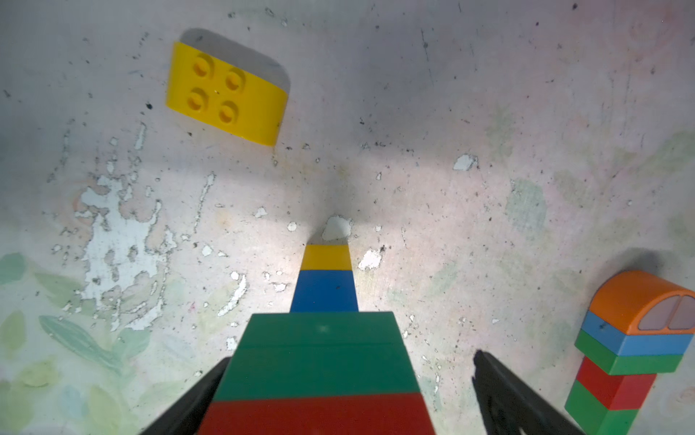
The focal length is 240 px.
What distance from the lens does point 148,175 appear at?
160mm

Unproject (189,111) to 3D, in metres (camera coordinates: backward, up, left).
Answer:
(-0.135, 0.058, 0.089)

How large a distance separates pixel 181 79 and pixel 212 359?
7.58 inches

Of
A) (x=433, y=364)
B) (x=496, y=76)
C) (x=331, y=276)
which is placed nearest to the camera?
(x=331, y=276)

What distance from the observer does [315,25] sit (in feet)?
0.477

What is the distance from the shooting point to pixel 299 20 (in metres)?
0.144

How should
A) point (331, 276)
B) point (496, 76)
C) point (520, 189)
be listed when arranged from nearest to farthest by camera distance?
1. point (331, 276)
2. point (496, 76)
3. point (520, 189)

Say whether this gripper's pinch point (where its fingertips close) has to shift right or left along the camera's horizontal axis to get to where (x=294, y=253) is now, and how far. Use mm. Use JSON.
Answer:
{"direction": "left", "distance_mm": 42}

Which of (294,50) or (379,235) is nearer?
(294,50)

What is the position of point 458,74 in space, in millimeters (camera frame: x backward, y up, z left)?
(-159, 91, -70)

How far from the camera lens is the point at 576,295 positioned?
0.218 m

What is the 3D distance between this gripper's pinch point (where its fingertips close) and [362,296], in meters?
0.104

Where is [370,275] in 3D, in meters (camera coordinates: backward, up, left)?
(-0.194, -0.038, -0.016)

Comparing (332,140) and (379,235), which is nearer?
(332,140)

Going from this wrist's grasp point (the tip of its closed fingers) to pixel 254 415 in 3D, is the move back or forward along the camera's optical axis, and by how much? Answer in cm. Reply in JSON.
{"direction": "back", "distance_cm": 3.1}

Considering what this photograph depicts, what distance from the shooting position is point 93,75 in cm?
14.3

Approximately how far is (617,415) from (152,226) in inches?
16.27

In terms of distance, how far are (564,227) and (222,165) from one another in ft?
0.861

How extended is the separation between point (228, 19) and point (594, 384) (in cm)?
39.8

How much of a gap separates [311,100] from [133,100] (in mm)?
106

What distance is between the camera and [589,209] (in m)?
0.195

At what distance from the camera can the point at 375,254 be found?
190mm

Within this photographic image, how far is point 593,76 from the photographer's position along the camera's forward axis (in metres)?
0.167

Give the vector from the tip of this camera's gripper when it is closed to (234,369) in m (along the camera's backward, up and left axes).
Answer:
(0.020, 0.009, 0.036)

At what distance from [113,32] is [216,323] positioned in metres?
0.185

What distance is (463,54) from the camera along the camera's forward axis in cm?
15.6

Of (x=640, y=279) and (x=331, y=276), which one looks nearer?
(x=331, y=276)
